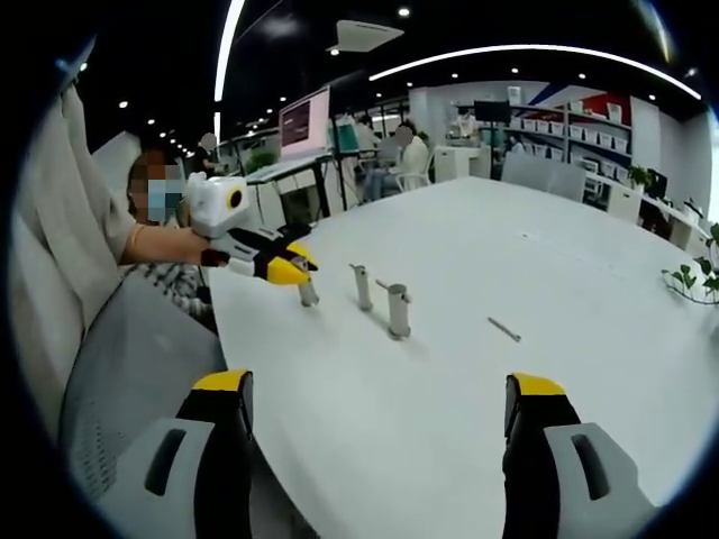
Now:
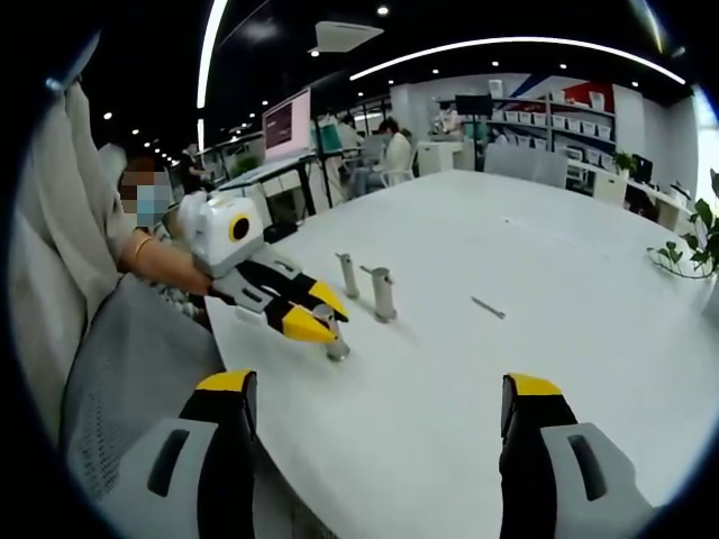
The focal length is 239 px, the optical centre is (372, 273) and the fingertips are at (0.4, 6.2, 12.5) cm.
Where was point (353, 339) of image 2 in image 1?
[363, 352]
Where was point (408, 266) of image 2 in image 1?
[423, 280]
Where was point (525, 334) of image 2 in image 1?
[538, 354]
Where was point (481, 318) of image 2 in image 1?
[496, 339]
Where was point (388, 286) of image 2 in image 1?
[404, 305]
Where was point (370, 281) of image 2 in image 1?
[385, 296]
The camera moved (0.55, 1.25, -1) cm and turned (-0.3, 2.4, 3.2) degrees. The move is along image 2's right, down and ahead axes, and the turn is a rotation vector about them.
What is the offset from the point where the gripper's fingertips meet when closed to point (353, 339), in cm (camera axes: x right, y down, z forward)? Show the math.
Same point in image 1: (363, 352)
Lens distortion: too large to triangulate
Estimated depth ~ 26.3 cm
Right of the camera ~ -2.1 cm
Down from the camera ~ 7.5 cm
From the fingertips = (right, down, depth) - fingertips = (-2.1, 7.5, 26.3) - (0.4, 6.2, 12.5) = (-2.5, 1.3, 13.8) cm
Between the fingers? no
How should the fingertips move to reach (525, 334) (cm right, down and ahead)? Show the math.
Same point in image 1: (538, 354)
Lens distortion: too large to triangulate
Estimated depth ~ 22.4 cm
Right of the camera ~ 17.3 cm
Down from the camera ~ 6.8 cm
From the fingertips = (right, down, depth) - fingertips = (17.3, 6.8, 22.4) - (0.4, 6.2, 12.5) = (16.9, 0.6, 9.9) cm
Between the fingers? no
